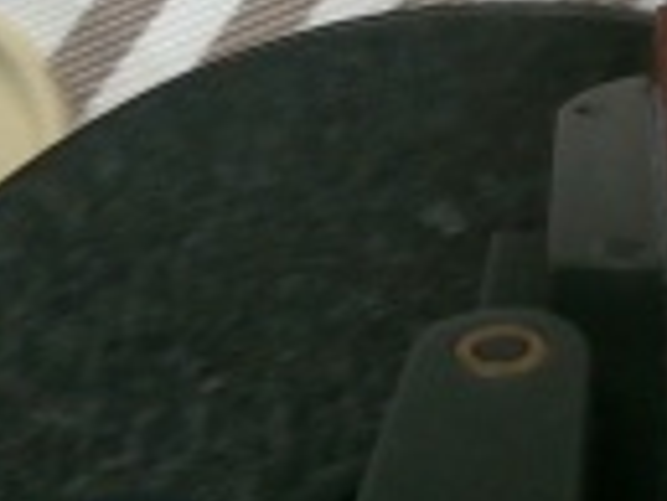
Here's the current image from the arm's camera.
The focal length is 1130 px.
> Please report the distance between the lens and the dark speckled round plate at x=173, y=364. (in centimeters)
15.9 centimeters.
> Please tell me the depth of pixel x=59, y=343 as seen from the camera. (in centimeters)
16.3 centimeters.
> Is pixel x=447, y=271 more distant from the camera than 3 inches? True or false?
True.
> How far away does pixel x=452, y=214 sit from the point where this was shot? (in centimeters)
15.0 centimeters.
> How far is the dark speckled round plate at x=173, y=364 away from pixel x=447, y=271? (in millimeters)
38 millimeters.
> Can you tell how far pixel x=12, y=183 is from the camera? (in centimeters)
16.6 centimeters.
